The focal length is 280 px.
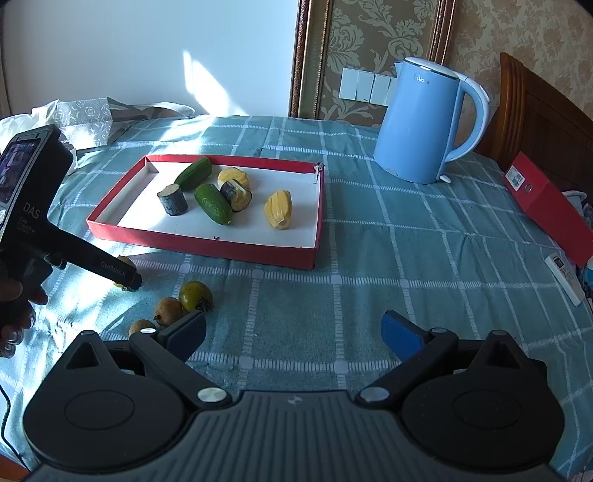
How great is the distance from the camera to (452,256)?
0.363m

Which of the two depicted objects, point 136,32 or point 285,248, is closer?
point 285,248

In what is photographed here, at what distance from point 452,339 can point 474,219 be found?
464 millimetres

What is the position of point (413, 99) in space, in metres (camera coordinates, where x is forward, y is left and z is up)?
(0.413, -0.214, 0.263)

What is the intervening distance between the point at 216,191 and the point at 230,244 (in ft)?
0.340

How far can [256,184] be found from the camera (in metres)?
0.427

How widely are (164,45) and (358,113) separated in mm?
624

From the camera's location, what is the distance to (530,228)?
1.465 ft

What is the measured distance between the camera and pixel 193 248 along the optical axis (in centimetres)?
31.3

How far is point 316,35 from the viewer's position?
543 mm

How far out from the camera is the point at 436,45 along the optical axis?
0.525m

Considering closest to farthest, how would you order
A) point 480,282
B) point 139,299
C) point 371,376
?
point 371,376 → point 139,299 → point 480,282

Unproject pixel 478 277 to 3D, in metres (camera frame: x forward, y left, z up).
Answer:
(0.336, -0.268, -0.045)

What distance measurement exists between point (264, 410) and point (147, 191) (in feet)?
1.444

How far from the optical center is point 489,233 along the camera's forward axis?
0.414 metres

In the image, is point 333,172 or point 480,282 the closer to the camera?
point 480,282

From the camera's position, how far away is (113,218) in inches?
13.88
